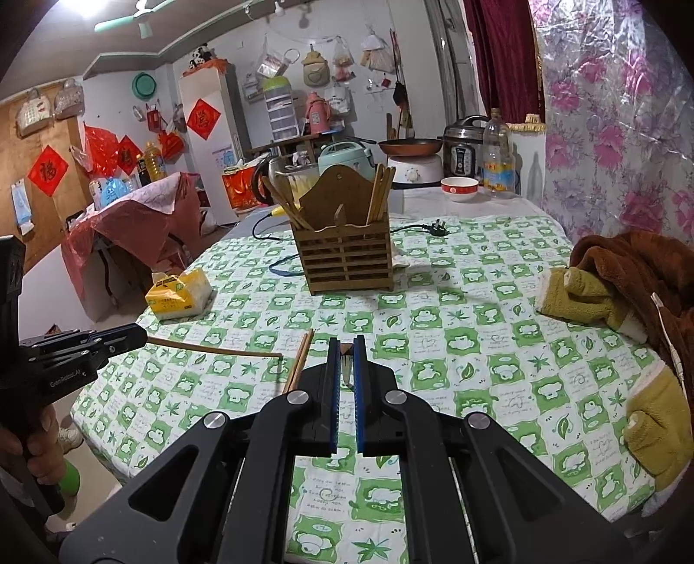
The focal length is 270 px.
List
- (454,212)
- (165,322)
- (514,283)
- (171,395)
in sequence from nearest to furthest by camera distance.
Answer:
1. (171,395)
2. (514,283)
3. (165,322)
4. (454,212)

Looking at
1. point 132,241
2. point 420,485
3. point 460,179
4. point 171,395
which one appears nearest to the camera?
point 420,485

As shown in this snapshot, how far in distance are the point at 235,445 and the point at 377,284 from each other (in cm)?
37.6

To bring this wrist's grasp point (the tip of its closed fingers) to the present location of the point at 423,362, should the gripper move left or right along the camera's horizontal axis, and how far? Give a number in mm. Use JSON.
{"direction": "right", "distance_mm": 89}

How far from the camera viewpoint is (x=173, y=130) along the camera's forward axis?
2188 mm

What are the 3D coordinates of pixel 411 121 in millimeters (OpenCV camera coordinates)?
(558, -1371, 2007)

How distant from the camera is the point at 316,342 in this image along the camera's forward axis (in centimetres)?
35.9

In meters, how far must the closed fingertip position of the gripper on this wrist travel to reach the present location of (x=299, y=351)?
0.233

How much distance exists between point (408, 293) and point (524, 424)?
0.264 m

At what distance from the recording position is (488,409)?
0.222 m

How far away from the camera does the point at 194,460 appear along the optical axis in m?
0.052

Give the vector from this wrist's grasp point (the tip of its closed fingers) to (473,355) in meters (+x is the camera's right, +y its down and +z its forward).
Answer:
(0.150, 0.057, 0.158)

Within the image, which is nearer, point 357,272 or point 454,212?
point 357,272

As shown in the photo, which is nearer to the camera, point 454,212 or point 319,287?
point 319,287

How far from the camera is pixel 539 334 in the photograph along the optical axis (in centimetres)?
28.0

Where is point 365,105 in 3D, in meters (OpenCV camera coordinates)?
(0.167, -1.589, 2.091)

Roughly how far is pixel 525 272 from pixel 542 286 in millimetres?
77

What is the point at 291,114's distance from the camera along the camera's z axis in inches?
75.71

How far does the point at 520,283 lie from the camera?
372 millimetres

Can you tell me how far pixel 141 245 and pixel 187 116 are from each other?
1.573 m

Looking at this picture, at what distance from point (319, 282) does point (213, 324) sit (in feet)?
0.671

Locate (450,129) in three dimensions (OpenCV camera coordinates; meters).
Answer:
(0.407, -0.592, 0.890)

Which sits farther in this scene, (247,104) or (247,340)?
(247,104)

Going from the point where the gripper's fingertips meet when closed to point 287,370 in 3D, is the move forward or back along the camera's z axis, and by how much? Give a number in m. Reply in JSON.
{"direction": "forward", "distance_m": 0.194}

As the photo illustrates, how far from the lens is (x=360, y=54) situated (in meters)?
1.782

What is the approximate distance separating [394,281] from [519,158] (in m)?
0.839

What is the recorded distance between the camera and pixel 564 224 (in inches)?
22.35
